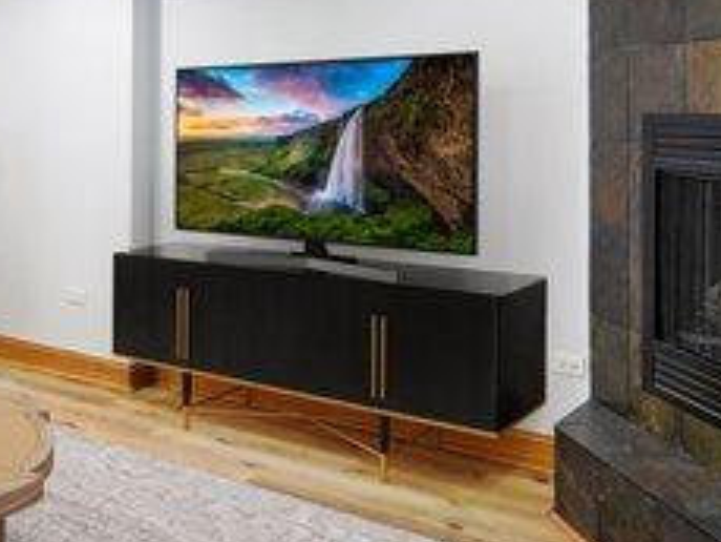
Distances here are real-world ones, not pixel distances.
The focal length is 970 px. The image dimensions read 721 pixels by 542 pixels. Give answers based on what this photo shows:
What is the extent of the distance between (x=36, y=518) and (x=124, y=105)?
210cm

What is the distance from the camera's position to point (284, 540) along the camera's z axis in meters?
3.14

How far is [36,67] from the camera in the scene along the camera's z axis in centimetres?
484

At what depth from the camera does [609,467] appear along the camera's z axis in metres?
3.03

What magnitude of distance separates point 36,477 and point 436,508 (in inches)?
59.4

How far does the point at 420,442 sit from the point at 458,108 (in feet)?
4.36

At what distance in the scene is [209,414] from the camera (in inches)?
170

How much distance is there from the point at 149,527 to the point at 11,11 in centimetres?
303

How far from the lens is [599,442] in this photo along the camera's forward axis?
3.16 meters

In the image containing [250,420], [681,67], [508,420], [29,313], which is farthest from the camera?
[29,313]

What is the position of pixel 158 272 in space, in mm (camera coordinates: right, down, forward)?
(-858, 5, 4085)

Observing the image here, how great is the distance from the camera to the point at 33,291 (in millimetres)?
5005

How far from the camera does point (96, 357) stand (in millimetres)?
4828

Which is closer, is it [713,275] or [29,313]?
[713,275]

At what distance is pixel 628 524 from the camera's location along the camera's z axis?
117 inches

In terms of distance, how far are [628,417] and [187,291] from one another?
5.65ft

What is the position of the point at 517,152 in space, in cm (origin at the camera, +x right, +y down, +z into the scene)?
(58, -46, 382)

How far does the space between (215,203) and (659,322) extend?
195 centimetres

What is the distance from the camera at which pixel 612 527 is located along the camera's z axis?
3052 mm

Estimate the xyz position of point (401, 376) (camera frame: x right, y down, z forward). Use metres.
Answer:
(0.13, 0.36, 3.58)

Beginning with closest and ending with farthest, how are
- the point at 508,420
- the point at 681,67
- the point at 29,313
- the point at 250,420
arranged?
the point at 681,67, the point at 508,420, the point at 250,420, the point at 29,313

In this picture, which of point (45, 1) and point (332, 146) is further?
point (45, 1)

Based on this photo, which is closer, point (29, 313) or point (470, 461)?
point (470, 461)
